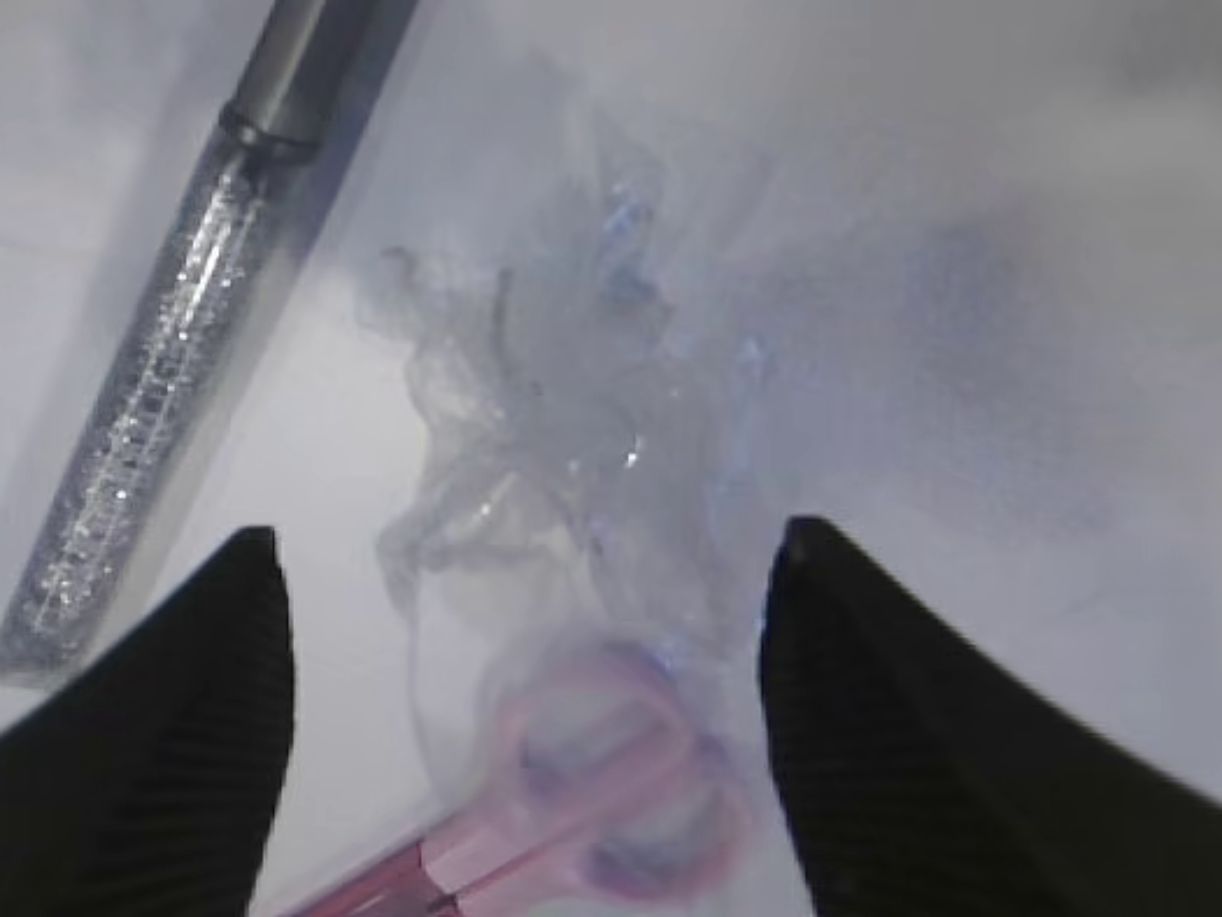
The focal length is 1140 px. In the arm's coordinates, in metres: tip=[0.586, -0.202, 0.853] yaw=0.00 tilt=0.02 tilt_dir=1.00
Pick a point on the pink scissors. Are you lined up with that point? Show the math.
Pink scissors: pixel (597, 813)
Where the gripper would land: (511, 326)
Error right in the image ~ 0.014 m
Error up in the image ~ -0.087 m
Image right, in the arm's axes = (cos(yaw), sin(yaw)) = (cos(0.00), sin(0.00)) = (1.000, 0.000)
Image up, in the arm's axes = (-sin(yaw), cos(yaw)) = (0.000, 1.000)
Move = error right * image right + error up * image up = 0.014 * (1.000, 0.000) + (-0.087) * (0.000, 1.000) = (0.014, -0.087) m
Target = tip + move = (0.586, -0.202) + (0.014, -0.087) = (0.600, -0.289) m
Distance to move = sqrt(0.014**2 + (-0.087)**2) = 0.088 m
Lined up (within 0.02 m)? 0.088 >= 0.02, so no
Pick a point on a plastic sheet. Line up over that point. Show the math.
Plastic sheet: pixel (564, 403)
Where the gripper would land: (511, 326)
Error right in the image ~ 0.008 m
Error up in the image ~ -0.013 m
Image right, in the arm's axes = (cos(yaw), sin(yaw)) = (cos(0.00), sin(0.00)) = (1.000, 0.000)
Image up, in the arm's axes = (-sin(yaw), cos(yaw)) = (0.000, 1.000)
Move = error right * image right + error up * image up = 0.008 * (1.000, 0.000) + (-0.013) * (0.000, 1.000) = (0.008, -0.013) m
Target = tip + move = (0.586, -0.202) + (0.008, -0.013) = (0.594, -0.215) m
Distance to move = sqrt(0.008**2 + (-0.013)**2) = 0.015 m
Lined up to begin with (within 0.02 m)? 0.015 < 0.02, so yes
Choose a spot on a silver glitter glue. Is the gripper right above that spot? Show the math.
Silver glitter glue: pixel (192, 322)
Where the gripper would land: (511, 326)
Error right in the image ~ -0.045 m
Error up in the image ~ 0.005 m
Image right, in the arm's axes = (cos(yaw), sin(yaw)) = (cos(0.00), sin(0.00)) = (1.000, 0.000)
Image up, in the arm's axes = (-sin(yaw), cos(yaw)) = (0.000, 1.000)
Move = error right * image right + error up * image up = -0.045 * (1.000, 0.000) + 0.005 * (0.000, 1.000) = (-0.045, 0.005) m
Target = tip + move = (0.586, -0.202) + (-0.045, 0.005) = (0.541, -0.197) m
Distance to move = sqrt((-0.045)**2 + 0.005**2) = 0.045 m
Lined up (within 0.02 m)? 0.045 >= 0.02, so no
